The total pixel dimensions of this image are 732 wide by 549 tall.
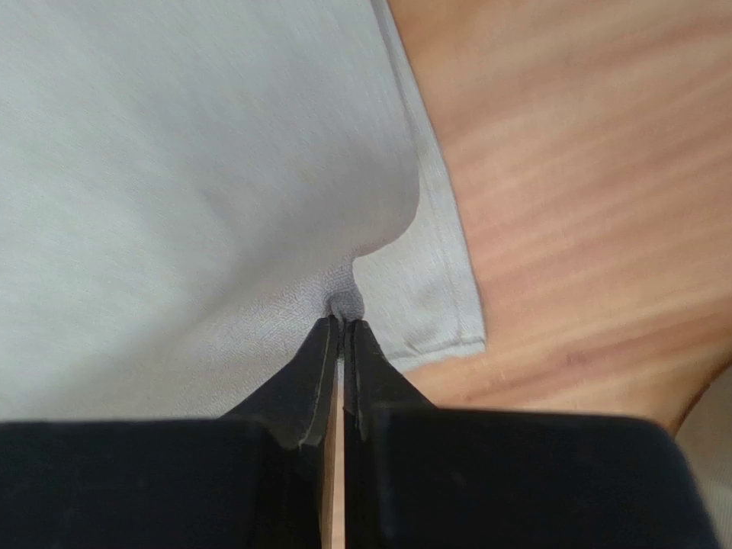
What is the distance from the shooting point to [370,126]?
0.679 feet

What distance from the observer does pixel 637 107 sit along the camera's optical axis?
20.0cm

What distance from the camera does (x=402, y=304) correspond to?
0.783 ft

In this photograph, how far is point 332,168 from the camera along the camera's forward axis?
8.46 inches

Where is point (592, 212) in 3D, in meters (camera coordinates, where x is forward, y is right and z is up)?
(0.217, 0.097, 0.027)

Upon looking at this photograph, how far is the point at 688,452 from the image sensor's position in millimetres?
236

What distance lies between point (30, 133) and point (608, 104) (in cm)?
25.0

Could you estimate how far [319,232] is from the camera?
0.227 metres

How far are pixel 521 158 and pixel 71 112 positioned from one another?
0.649ft

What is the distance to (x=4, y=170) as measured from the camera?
0.726 feet

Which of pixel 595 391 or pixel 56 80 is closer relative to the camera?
pixel 56 80

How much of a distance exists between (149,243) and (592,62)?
20.9 cm

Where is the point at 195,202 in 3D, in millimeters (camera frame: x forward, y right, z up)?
(224, -79, 33)

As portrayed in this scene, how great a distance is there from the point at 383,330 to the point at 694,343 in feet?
0.478

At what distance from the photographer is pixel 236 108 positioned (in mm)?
206

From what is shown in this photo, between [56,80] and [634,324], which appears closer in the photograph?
[56,80]

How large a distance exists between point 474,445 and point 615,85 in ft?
0.678

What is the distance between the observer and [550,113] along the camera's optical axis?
0.203 m

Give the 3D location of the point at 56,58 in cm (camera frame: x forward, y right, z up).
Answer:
(20.0, -13.2, 9.2)

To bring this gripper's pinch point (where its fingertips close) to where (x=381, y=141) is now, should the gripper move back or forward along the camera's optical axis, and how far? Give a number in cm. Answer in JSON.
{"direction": "forward", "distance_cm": 6.0}

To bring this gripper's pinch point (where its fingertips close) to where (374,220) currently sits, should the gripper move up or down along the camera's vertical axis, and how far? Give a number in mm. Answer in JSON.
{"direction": "up", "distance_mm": 41}

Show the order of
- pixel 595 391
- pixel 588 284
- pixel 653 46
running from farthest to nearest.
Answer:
pixel 595 391
pixel 588 284
pixel 653 46

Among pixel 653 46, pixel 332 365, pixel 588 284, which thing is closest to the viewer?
pixel 332 365

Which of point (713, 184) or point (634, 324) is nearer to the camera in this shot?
point (713, 184)

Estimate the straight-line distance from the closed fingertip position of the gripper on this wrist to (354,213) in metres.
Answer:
0.086

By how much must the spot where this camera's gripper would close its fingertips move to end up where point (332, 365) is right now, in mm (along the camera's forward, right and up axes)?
(-43, 2, -3)

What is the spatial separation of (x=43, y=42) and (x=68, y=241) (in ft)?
0.296
